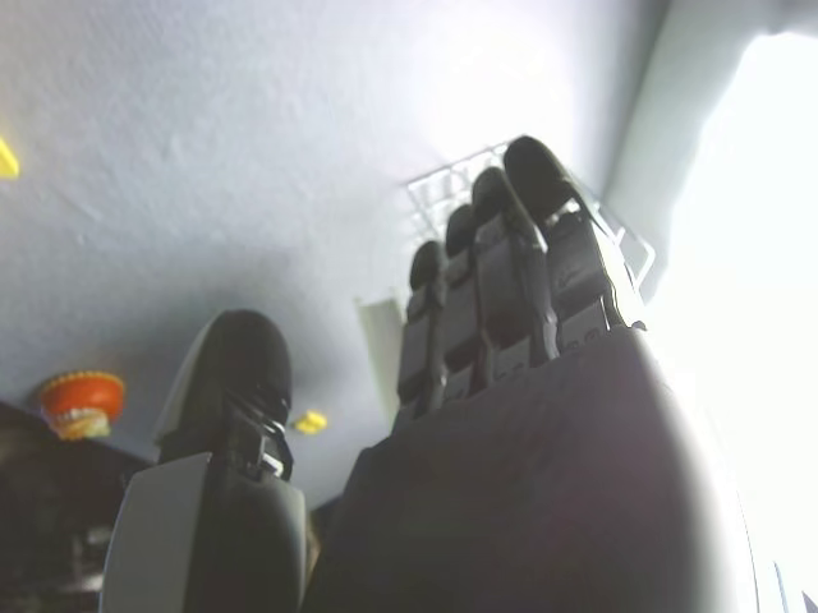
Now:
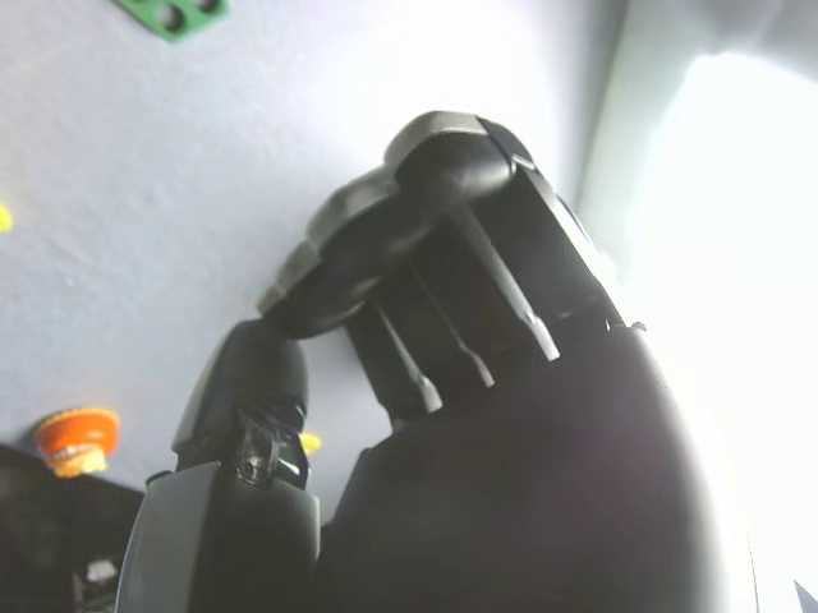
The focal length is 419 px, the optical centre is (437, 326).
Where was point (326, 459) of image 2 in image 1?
[330, 439]
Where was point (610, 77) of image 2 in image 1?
[653, 55]
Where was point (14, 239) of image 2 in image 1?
[22, 188]
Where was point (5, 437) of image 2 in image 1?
[8, 396]
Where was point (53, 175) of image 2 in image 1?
[64, 121]
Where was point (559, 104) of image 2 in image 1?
[598, 80]
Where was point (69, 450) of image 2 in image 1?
[73, 413]
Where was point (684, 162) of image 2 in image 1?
[727, 149]
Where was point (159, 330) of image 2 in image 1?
[169, 295]
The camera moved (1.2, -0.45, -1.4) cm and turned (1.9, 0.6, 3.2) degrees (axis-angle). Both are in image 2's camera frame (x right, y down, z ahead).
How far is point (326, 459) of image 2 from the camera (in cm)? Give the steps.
Match in image 1: (330, 439)
Lens distortion: small
With the camera's turn undone = (330, 439) rotated by (-1.9, -0.6, -3.2) degrees = (331, 460)
Disparity in x = 331 − 326 = 5 px, too small to triangulate
Estimated depth ≈ 64.4 cm
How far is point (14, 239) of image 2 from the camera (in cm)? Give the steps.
Match in image 1: (22, 188)
Lens distortion: too large to triangulate
Estimated depth ≈ 23.0 cm
